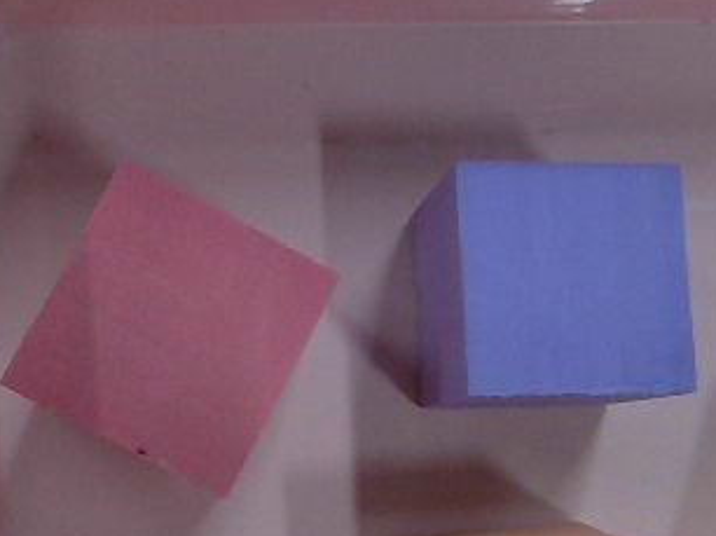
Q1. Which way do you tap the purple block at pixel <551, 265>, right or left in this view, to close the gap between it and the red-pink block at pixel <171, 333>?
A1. left

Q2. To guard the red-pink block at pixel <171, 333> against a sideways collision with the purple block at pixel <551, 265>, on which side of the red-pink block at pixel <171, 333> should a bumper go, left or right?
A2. right

